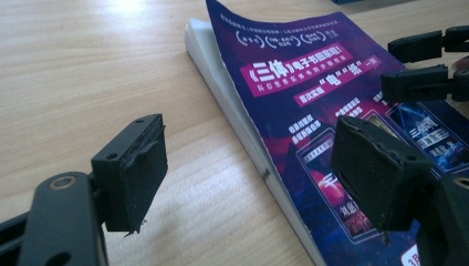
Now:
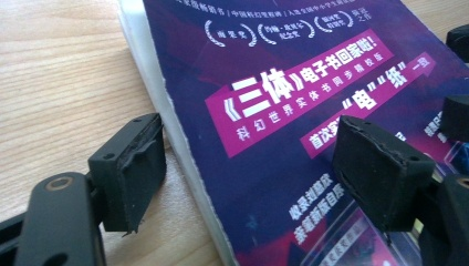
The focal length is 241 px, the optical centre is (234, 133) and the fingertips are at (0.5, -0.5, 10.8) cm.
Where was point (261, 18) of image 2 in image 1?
[266, 33]
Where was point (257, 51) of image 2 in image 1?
[265, 50]
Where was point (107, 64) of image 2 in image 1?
[174, 59]
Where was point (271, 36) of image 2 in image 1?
[273, 43]
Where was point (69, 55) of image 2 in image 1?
[152, 54]
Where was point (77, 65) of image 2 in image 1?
[157, 60]
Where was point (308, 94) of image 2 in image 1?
[297, 75]
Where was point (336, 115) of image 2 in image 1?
[316, 87]
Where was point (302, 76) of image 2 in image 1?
[293, 65]
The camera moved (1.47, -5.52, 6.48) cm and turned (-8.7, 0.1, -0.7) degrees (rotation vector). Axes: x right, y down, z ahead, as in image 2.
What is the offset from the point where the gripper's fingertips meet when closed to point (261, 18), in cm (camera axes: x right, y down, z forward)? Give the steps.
Match in image 1: (266, 33)
Lens distortion: small
With the camera's turn undone = (266, 33) rotated by (8.7, -0.1, 0.7) degrees = (270, -13)
Parallax in y = -13 - 18 = -31 px
Pixels from centre = -13 - 133 = -146 px
Depth = (focal length × move down - pixels from centre × move ahead) / parallax = (241 × (-5.52) - (-146) × 6.48) / (-31) = (-1330.32 - (-946.08)) / (-31) = -384.24 / (-31) = 12.4 cm
Right of the camera = (x - centre x) × depth / focal length = (261 - 234) × 12.4 / 241 = 1.4 cm
Down from the camera = (y - centre y) × depth / focal length = (18 - 133) × 12.4 / 241 = -5.9 cm
From the fingertips = (right, down, depth) - fingertips = (1.4, -5.9, 12.4) - (0.5, -0.5, 10.8) = (0.9, -5.4, 1.6) cm
Would closing now pinch that exact spot? no
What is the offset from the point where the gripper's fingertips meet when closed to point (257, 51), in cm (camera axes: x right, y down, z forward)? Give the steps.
Match in image 1: (265, 50)
Lens distortion: small
With the camera's turn undone = (265, 50) rotated by (8.7, -0.1, 0.7) degrees = (268, 7)
Parallax in y = 7 - 51 = -44 px
Pixels from centre = 7 - 133 = -126 px
Depth = (focal length × move down - pixels from centre × move ahead) / parallax = (241 × (-5.52) - (-126) × 6.48) / (-44) = (-1330.32 - (-816.48)) / (-44) = -513.84 / (-44) = 11.7 cm
Right of the camera = (x - centre x) × depth / focal length = (257 - 234) × 11.7 / 241 = 1.1 cm
Down from the camera = (y - centre y) × depth / focal length = (51 - 133) × 11.7 / 241 = -4.0 cm
From the fingertips = (right, down, depth) - fingertips = (1.1, -4.0, 11.7) - (0.5, -0.5, 10.8) = (0.6, -3.5, 0.9) cm
Would closing now pinch that exact spot? no
